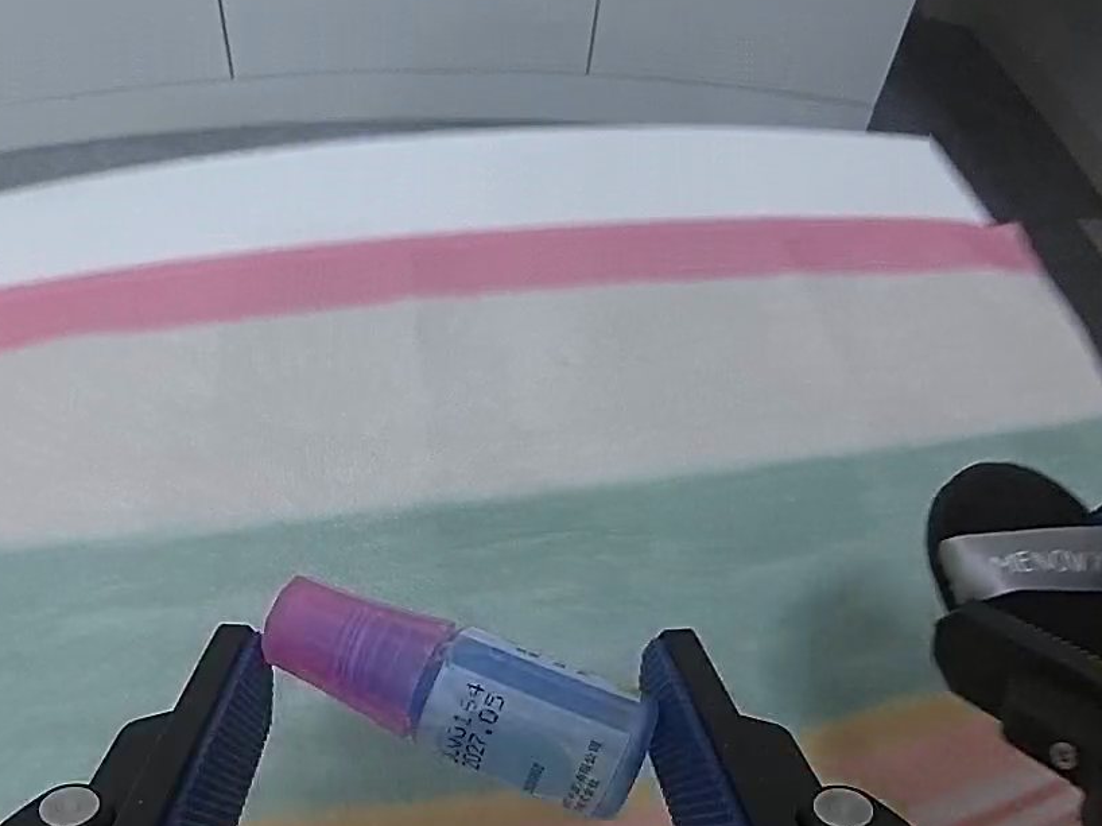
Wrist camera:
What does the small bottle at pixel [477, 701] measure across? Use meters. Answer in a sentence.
It's about 0.018 m across.

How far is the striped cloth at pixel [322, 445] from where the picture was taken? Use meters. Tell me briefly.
Somewhere near 0.255 m.

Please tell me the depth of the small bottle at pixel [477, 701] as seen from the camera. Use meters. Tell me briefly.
About 0.106 m from the camera.

